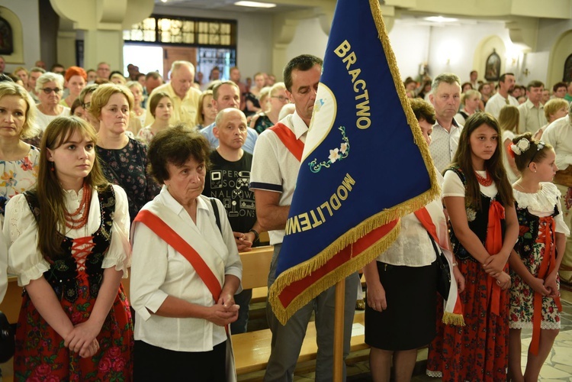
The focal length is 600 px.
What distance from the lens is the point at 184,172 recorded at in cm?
227

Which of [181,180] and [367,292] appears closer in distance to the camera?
[181,180]

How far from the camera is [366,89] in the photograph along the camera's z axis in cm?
207

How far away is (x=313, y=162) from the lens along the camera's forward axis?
213cm

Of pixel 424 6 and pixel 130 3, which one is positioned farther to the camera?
pixel 424 6

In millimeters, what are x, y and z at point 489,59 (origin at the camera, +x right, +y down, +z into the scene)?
(5766, -3711, 16922)

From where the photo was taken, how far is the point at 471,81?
1578 cm

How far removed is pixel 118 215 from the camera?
2467 millimetres

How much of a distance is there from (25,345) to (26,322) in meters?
0.09

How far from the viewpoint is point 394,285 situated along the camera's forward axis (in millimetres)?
2861

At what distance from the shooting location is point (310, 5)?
39.6 ft

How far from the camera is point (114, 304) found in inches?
97.2

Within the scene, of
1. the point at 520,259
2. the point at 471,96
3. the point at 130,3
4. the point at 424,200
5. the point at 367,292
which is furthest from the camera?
the point at 130,3

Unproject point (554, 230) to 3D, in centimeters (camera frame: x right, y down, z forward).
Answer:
(160, 23, 356)

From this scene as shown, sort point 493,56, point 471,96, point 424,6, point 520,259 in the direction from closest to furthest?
point 520,259 < point 471,96 < point 424,6 < point 493,56

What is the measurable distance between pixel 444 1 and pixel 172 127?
11.7m

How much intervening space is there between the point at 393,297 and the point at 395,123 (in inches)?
43.4

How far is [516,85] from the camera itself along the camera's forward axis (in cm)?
1243

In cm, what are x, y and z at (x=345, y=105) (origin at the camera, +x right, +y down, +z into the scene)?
(21, -30, 208)

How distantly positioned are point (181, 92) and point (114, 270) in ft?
13.2

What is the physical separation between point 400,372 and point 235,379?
954 millimetres

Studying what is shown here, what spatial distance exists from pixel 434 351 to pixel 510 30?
12956 millimetres

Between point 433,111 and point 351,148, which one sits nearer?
point 351,148
